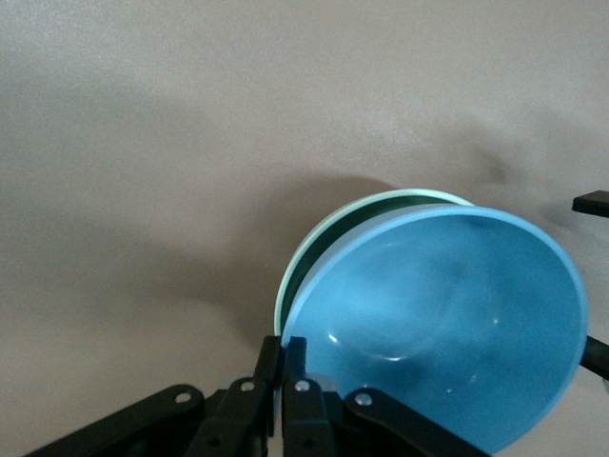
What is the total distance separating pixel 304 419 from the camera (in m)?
0.095

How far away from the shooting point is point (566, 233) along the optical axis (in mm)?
248

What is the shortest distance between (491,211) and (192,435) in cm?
12.7

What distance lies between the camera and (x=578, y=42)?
218 millimetres

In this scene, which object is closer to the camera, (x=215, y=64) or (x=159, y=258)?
(x=215, y=64)

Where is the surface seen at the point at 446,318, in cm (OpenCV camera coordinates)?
(7.5, 4.6, 19.8)

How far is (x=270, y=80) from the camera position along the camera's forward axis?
20.3 centimetres

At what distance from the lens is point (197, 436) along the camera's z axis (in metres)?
0.088

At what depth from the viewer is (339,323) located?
0.647 ft

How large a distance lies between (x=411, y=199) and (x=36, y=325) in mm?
230

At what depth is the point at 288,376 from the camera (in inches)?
5.04

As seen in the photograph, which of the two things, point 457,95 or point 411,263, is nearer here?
point 411,263

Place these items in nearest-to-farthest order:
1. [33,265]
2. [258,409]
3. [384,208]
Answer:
1. [258,409]
2. [384,208]
3. [33,265]

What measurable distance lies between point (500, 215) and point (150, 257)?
0.608ft

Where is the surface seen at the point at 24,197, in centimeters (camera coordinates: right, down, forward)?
(-15.6, -1.9, 20.2)

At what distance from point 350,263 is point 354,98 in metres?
0.095

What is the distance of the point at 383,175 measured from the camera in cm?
22.3

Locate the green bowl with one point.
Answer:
(328,233)
